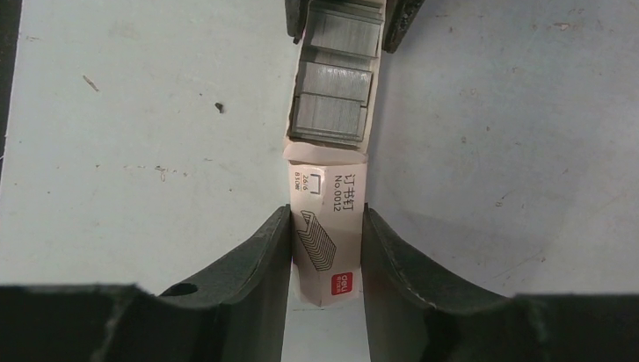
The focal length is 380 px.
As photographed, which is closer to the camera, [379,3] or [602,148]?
[379,3]

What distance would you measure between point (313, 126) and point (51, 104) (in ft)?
0.313

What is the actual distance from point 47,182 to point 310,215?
4.02 inches

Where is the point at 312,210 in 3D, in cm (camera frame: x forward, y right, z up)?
(13.2, -0.2, -1.0)

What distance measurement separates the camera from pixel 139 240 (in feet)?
0.508

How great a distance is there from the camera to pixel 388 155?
0.498ft

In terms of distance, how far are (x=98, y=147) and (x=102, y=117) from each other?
0.038 feet

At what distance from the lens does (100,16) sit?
5.15 inches

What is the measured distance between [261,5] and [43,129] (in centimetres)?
9.2

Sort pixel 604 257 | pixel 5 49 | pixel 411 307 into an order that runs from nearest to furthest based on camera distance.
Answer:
1. pixel 411 307
2. pixel 5 49
3. pixel 604 257

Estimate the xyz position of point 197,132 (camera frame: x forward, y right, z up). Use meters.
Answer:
(0.144, -0.046, 0.019)

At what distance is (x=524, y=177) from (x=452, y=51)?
0.063 meters

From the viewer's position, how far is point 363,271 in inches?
5.20

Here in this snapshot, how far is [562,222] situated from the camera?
0.166 meters

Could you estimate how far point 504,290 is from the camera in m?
0.174

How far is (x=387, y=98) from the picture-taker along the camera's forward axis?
0.145 meters

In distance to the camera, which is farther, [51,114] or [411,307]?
[51,114]

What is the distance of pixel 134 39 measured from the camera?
13.4 centimetres

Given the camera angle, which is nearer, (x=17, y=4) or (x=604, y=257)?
(x=17, y=4)

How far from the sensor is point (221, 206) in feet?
0.502

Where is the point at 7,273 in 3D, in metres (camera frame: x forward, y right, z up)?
(0.155, -0.126, -0.037)

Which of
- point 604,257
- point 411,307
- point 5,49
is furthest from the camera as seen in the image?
point 604,257

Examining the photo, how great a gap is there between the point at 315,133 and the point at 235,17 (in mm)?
50
